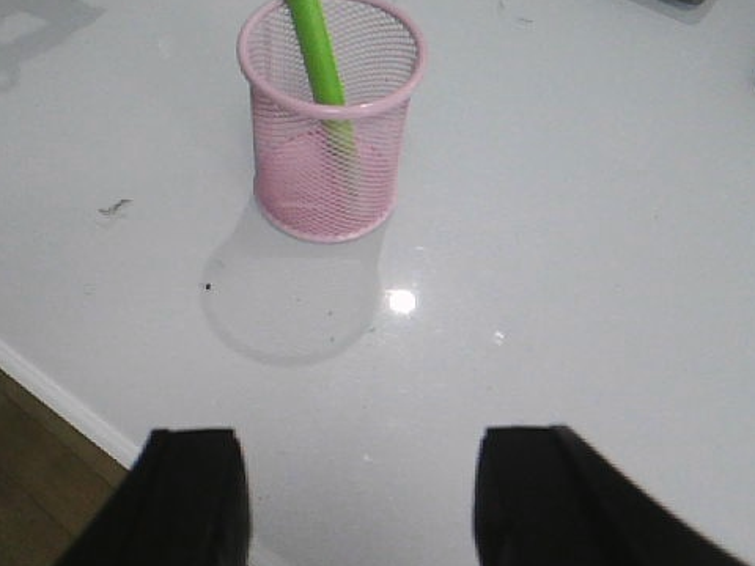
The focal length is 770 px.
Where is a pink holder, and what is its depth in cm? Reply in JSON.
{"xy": [324, 186], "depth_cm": 38.4}
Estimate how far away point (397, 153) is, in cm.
39.5
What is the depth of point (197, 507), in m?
0.093
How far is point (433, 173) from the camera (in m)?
0.452
